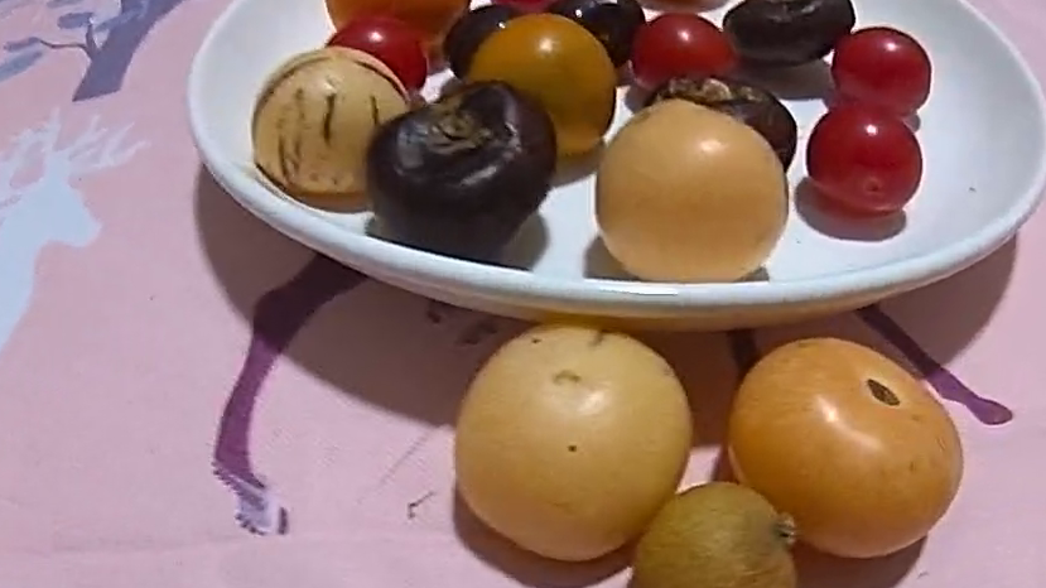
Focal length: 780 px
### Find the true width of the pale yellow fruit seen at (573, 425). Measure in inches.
1.5

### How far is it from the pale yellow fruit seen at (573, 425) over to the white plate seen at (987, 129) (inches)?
6.7

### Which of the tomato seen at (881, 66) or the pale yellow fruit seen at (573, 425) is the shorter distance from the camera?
pale yellow fruit

